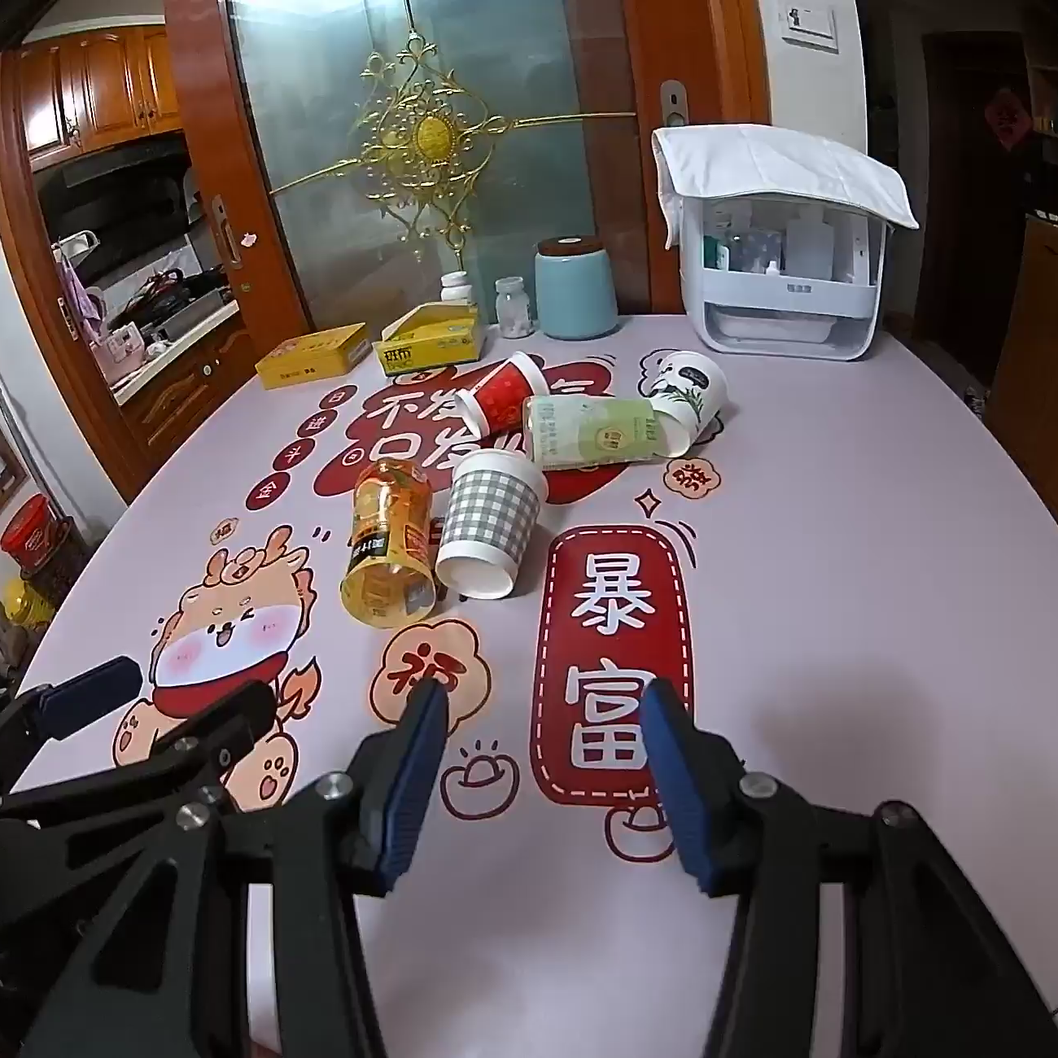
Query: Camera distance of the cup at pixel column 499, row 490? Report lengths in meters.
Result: Roughly 0.325 meters
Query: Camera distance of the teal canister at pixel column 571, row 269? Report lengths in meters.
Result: Roughly 0.559 meters
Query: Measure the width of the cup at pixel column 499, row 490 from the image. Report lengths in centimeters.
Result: Roughly 5.8 centimeters
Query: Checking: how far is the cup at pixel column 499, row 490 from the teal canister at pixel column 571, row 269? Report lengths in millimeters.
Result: Roughly 406 millimeters
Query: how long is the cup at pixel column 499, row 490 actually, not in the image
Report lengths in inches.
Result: Roughly 4.0 inches
